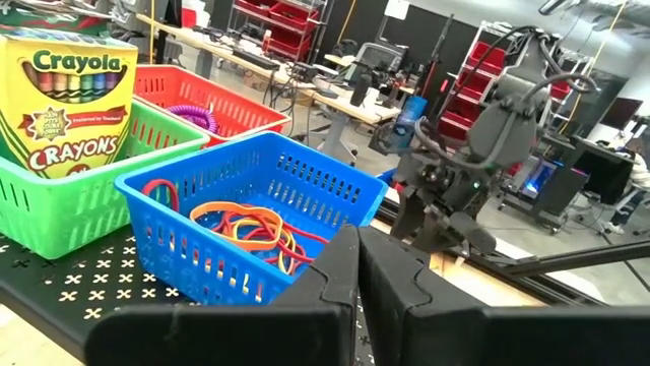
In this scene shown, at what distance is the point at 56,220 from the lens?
0.149 meters

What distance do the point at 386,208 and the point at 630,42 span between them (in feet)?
15.018

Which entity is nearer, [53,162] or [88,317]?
[88,317]

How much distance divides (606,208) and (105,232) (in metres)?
4.695

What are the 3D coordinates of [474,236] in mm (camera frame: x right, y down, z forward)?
(159, 54, 354)

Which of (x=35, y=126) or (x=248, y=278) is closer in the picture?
(x=248, y=278)

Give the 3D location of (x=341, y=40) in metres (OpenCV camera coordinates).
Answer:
(0.186, -1.928, 4.339)

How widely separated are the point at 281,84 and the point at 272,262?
5.950 feet

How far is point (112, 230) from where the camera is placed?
0.192m

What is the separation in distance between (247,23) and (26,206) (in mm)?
4927

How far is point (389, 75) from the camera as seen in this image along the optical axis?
246.0 centimetres

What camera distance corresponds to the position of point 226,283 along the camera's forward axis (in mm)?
153

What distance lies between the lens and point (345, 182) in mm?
268

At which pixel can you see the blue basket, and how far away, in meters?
(239,219), 0.238 meters

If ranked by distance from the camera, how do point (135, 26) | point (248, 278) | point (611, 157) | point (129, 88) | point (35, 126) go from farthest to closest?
point (611, 157), point (135, 26), point (129, 88), point (35, 126), point (248, 278)

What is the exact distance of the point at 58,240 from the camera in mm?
159

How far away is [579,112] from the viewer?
139.36 inches

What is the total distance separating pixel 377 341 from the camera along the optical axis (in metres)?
0.080
